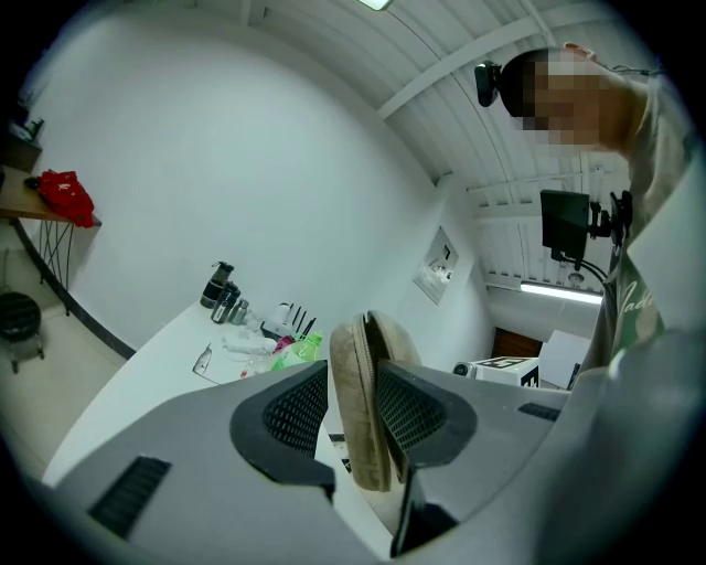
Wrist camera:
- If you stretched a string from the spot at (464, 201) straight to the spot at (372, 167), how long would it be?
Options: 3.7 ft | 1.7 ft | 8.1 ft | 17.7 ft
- 3.7 ft
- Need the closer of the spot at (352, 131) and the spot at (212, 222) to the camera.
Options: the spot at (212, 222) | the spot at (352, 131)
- the spot at (212, 222)
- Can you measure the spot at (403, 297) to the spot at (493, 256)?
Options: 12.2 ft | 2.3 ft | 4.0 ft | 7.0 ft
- 7.0 ft
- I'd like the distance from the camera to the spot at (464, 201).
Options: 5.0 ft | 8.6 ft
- 5.0 ft
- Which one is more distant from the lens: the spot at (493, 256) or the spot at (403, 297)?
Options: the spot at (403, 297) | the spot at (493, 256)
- the spot at (493, 256)
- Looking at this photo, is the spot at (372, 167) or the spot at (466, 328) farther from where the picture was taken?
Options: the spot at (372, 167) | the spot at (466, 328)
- the spot at (466, 328)
